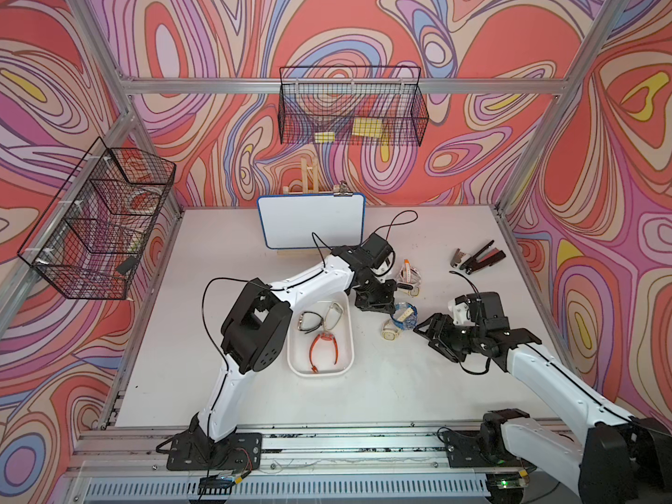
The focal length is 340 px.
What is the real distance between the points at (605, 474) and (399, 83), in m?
0.85
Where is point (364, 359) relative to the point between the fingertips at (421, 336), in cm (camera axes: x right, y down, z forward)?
-14.1, 6.7, 2.8
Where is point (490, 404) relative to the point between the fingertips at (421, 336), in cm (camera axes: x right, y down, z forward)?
15.1, 14.7, -4.7
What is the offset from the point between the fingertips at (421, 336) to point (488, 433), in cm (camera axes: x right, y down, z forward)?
7.5, 13.3, -19.5
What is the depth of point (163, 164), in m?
0.87
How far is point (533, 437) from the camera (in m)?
0.58
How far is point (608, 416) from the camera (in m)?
0.44
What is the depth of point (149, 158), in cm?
84.7
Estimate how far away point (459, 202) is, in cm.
126.7
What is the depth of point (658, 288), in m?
0.68
